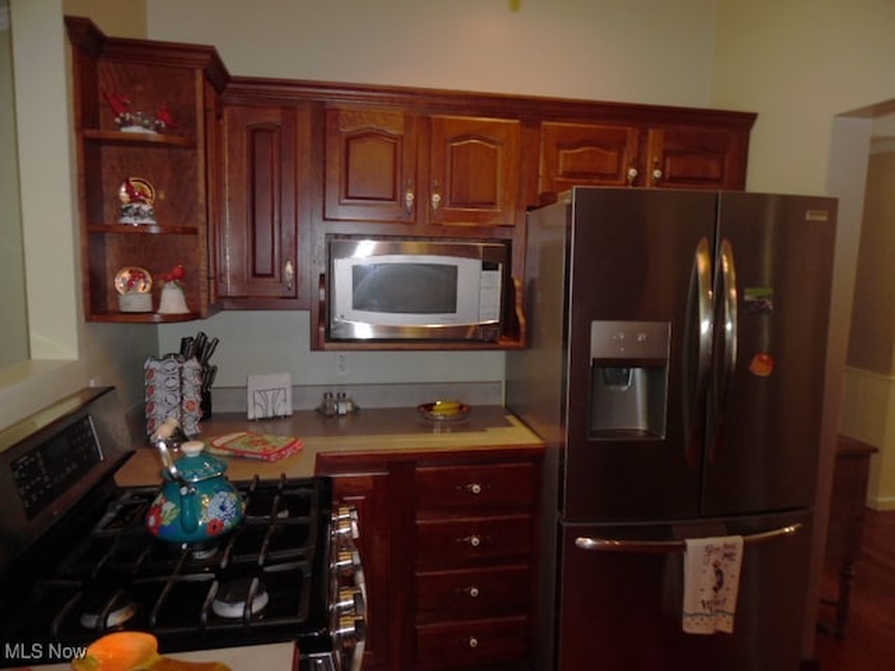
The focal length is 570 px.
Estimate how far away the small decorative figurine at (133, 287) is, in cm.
185.1
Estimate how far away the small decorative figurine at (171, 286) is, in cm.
186.1
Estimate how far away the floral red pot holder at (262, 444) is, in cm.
188.4
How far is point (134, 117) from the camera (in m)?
1.756
